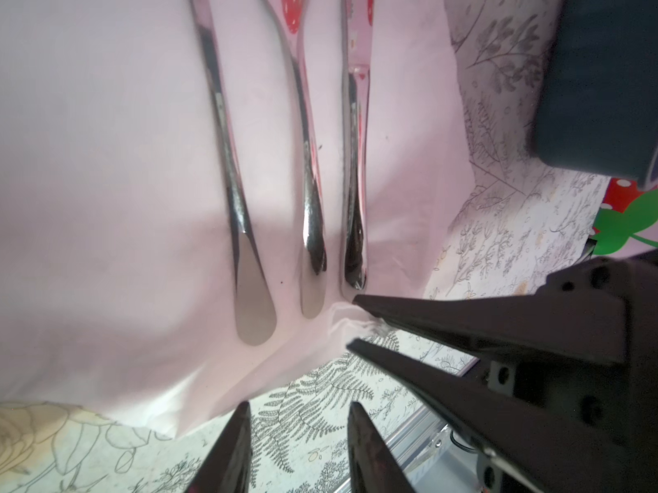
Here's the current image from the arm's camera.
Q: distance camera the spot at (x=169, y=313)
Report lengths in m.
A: Its depth is about 0.091 meters.
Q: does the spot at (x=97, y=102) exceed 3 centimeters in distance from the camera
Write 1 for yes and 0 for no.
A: 1
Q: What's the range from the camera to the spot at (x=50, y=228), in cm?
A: Looks like 6.5 centimeters.
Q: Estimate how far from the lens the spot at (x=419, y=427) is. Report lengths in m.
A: It's roughly 0.282 meters from the lens.
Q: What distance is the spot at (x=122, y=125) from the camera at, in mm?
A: I'd estimate 69 millimeters.
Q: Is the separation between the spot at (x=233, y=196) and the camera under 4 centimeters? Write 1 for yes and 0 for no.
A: 0
